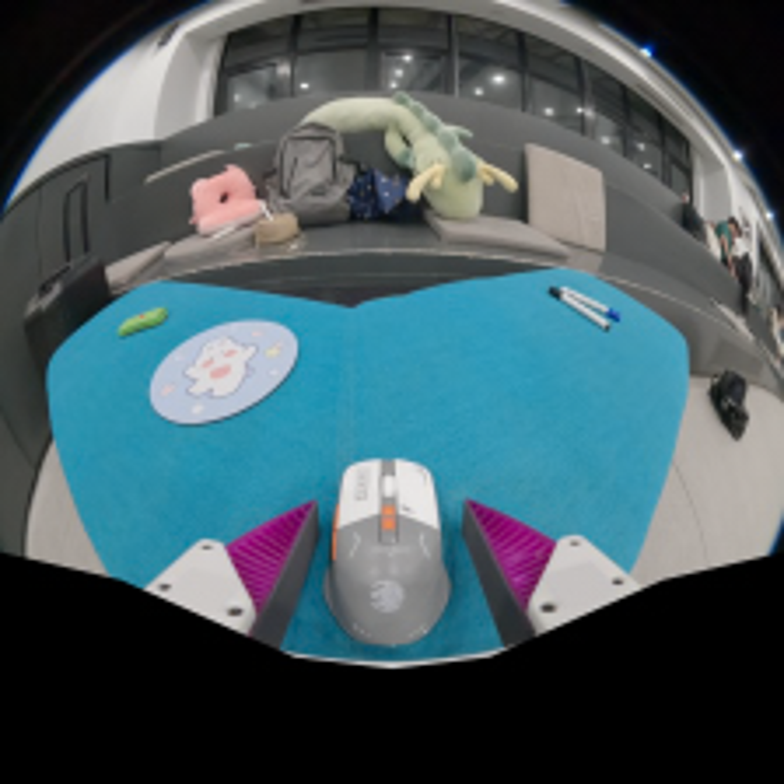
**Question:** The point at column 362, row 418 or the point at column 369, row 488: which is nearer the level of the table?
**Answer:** the point at column 362, row 418

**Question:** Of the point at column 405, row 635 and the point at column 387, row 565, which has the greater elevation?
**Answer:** the point at column 387, row 565

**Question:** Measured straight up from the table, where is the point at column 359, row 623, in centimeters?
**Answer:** 2.8 centimeters

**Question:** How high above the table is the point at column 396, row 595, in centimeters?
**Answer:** 4.0 centimeters

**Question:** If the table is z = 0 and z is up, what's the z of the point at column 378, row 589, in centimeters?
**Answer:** 4.1 centimeters

